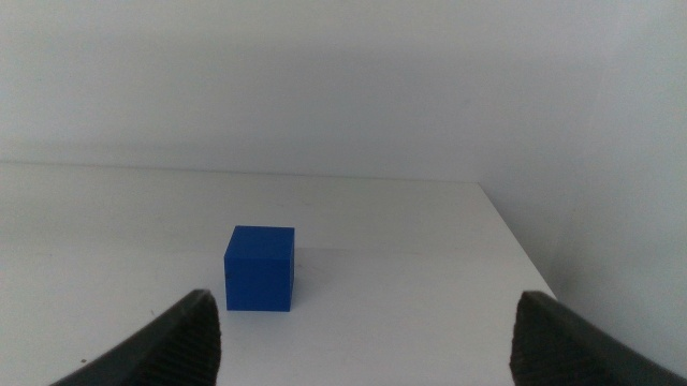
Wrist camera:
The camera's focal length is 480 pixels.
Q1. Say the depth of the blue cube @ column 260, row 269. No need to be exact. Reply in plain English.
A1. Looking through the camera, the blue cube @ column 260, row 269 is about 374 millimetres away.

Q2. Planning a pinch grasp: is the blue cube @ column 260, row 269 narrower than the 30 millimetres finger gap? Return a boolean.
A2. false

